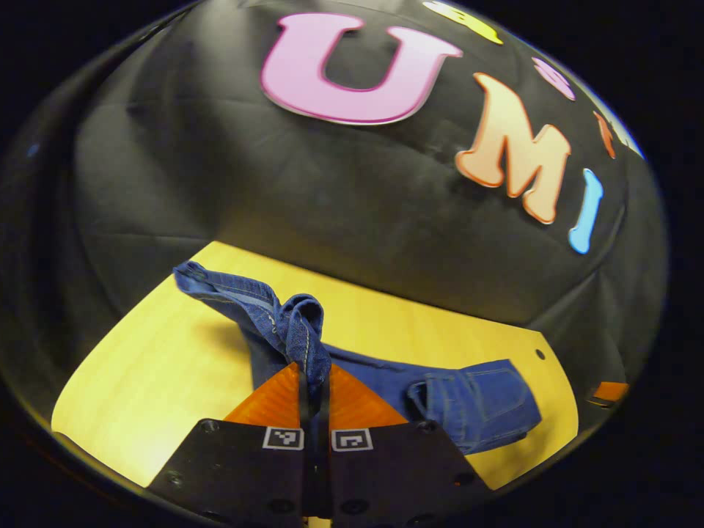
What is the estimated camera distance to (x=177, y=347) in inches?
8.50

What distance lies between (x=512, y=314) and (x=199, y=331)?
0.760 metres

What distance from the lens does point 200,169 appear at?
352mm

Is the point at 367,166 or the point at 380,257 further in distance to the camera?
the point at 380,257

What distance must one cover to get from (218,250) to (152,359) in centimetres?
31.9

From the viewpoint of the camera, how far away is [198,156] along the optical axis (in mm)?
336

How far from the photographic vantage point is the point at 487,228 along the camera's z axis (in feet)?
1.401

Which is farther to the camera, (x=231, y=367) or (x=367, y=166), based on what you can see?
(x=367, y=166)

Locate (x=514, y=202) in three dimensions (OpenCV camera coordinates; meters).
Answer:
(0.344, -0.145, 0.389)

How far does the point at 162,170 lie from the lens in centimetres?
33.1

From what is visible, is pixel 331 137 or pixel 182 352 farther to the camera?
pixel 331 137

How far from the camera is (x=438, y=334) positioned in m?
0.458

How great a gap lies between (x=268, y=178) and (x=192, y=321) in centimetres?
30.2

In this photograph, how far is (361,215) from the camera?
1.387ft

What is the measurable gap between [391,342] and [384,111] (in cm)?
44.4

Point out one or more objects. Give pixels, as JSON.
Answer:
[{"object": "jeans", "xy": [481, 403]}]

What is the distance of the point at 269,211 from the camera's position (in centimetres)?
41.8

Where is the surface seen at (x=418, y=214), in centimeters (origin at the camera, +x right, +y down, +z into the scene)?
(12.5, -10.3, 41.6)
